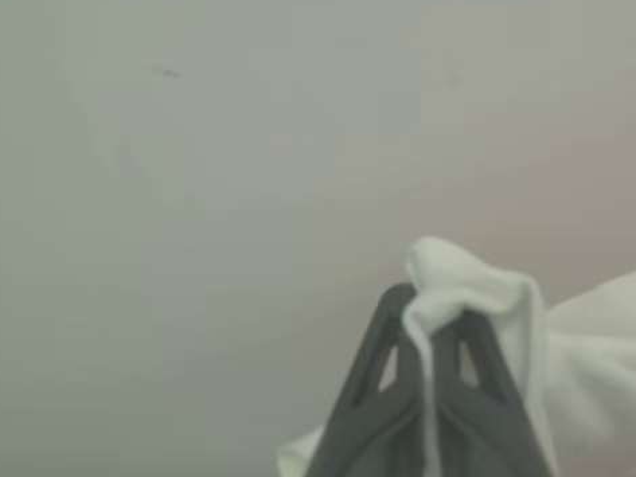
(1) What distance is the spot at pixel (15,448) from the camera at? Answer in a sentence.
Solution: Seen from the camera, the spot at pixel (15,448) lies at a depth of 41.2 cm.
(2) depth of the spot at pixel (3,196)
Answer in a sentence.
Solution: Relative to the camera, the spot at pixel (3,196) sits at a depth of 34.4 cm.
(3) Checking: how far is the spot at pixel (593,261) from my camera right now? Answer in a sentence.
Solution: The camera is separated from the spot at pixel (593,261) by 31.8 cm.
(4) Could you estimate how far the spot at pixel (390,113) is from the camera? Answer in a sentence.
Solution: The estimated depth of the spot at pixel (390,113) from the camera is 29.8 cm.
(5) Compute the depth of the spot at pixel (105,46) in camera coordinates. Answer in a sentence.
Solution: From the look of it, the spot at pixel (105,46) is 30.4 cm from the camera.
(6) Guess how far the spot at pixel (473,128) is from the lens. Answer in a sentence.
Solution: The range from the camera to the spot at pixel (473,128) is 29.6 cm.
(7) How far back from the lens is the spot at pixel (143,7)? Answer in a sentence.
Solution: Seen from the camera, the spot at pixel (143,7) lies at a depth of 29.4 cm.
(8) Distance of the spot at pixel (593,261) relative to the spot at pixel (473,128)? Answer in a sentence.
Solution: The vector from the spot at pixel (473,128) to the spot at pixel (593,261) has a length of 9.6 cm.
